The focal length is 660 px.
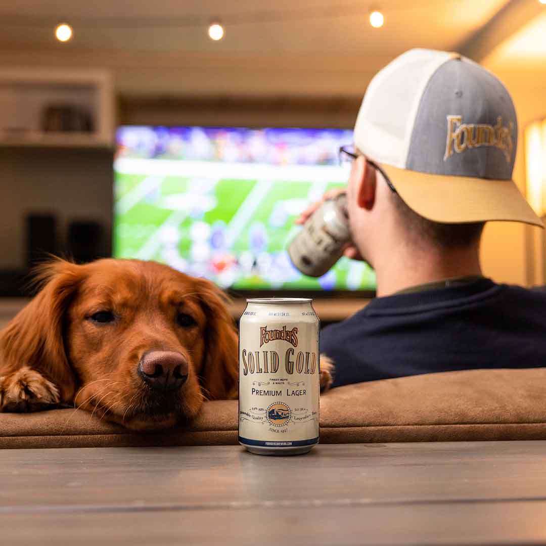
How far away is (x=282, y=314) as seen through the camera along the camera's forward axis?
0.85 metres

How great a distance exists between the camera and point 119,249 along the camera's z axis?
17.5ft

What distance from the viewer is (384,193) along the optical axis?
1589 mm

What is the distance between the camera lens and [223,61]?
547cm

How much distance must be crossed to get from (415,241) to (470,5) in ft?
11.4

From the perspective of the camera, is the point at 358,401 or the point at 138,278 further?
the point at 138,278

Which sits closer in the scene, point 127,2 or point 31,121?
point 127,2

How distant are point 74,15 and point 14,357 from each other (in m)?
3.95

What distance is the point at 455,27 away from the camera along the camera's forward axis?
4.85 m

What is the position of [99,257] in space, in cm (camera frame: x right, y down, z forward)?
(-143, -13, 539)

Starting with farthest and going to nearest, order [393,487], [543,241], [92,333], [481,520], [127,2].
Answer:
[543,241] → [127,2] → [92,333] → [393,487] → [481,520]

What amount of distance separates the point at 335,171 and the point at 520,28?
5.90 ft

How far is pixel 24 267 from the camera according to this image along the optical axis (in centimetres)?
533

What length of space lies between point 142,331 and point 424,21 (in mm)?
4139

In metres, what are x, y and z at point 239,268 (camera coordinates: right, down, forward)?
(-0.27, -0.04, 5.41)

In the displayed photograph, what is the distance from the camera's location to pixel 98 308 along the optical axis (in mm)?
1328

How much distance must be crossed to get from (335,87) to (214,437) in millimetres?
4891

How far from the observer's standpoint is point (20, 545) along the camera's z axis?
0.51 meters

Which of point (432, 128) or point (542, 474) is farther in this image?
point (432, 128)

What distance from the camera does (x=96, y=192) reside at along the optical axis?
5.59 m

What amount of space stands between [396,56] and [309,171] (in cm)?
119

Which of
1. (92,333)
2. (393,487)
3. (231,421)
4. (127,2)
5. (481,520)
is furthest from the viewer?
(127,2)

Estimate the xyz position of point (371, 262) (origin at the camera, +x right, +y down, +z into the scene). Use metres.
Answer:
(0.26, -0.03, 1.71)
